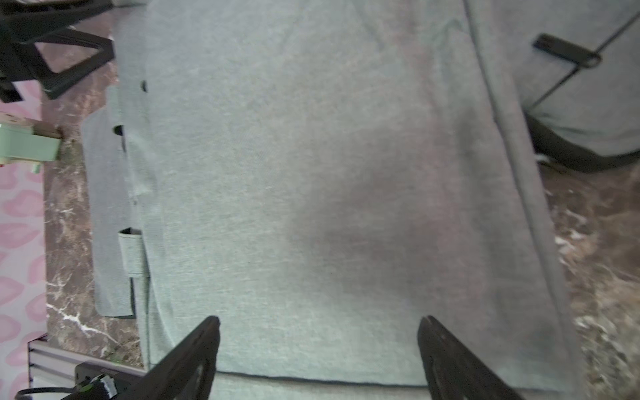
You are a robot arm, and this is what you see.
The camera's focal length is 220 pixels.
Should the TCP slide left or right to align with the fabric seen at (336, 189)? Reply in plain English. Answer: With the gripper as reference, the fabric seen at (336, 189) sits to the right.
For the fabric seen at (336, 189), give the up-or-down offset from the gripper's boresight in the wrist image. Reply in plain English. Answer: On the wrist cam picture, the fabric seen at (336, 189) is away from where the fingers aim, vertically, by 1.3 inches up.
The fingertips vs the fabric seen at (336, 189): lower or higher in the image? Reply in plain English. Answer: The fingertips are lower in the image.
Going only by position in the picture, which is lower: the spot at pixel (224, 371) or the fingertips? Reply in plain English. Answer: The spot at pixel (224, 371) is lower in the picture.
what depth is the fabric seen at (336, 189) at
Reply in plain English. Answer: The camera sees the fabric seen at (336, 189) at a depth of 5.4 inches.
